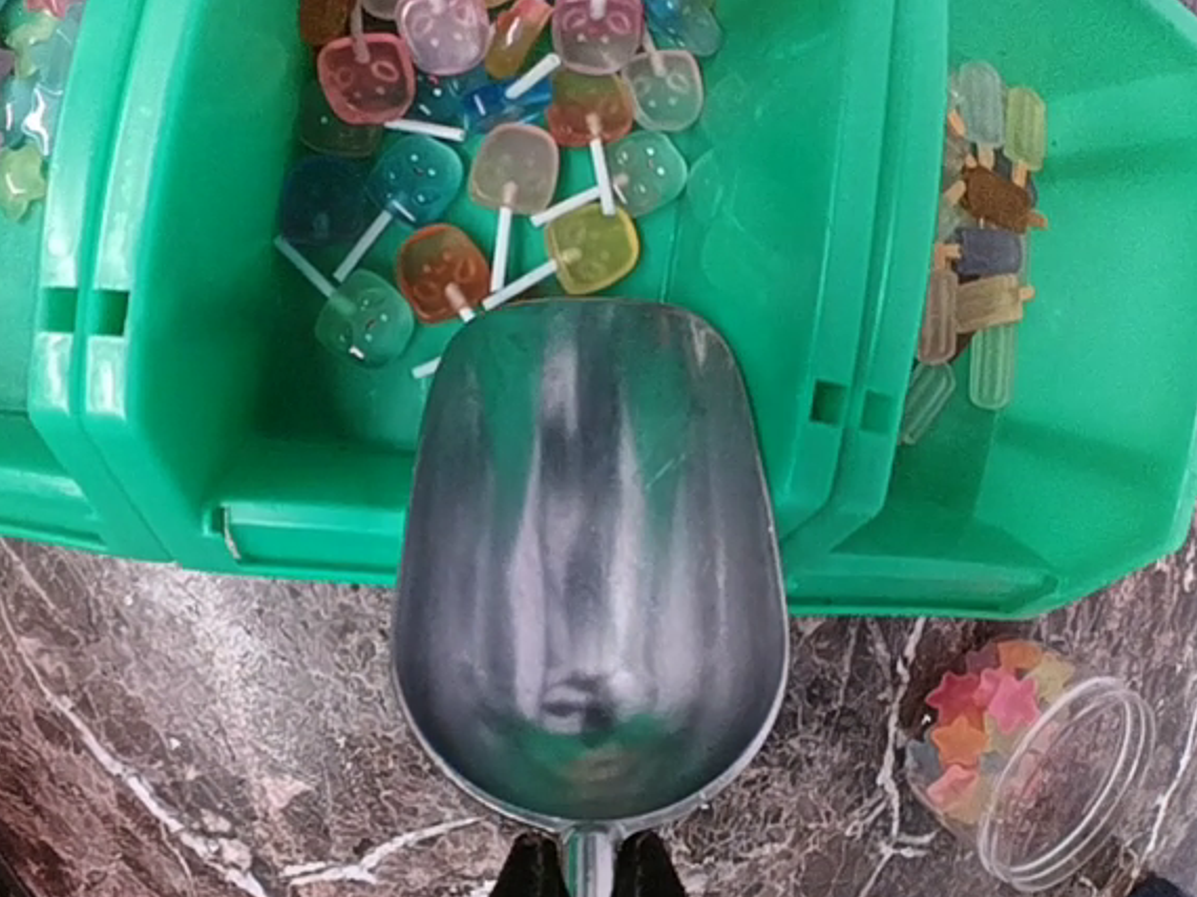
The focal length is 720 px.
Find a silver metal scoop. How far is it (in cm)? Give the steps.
Location: (591, 637)
Endpoints: (393, 648), (786, 648)
Apparent size = 786 - 393 = 393 px
Actual size ~ 5.4 cm
Distance from the camera = focal length * actual size / apparent size = 720 * 5.4 / 393 = 9.9 cm
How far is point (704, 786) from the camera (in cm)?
8.8
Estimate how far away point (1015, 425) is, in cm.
20.0
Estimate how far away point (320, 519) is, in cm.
13.5
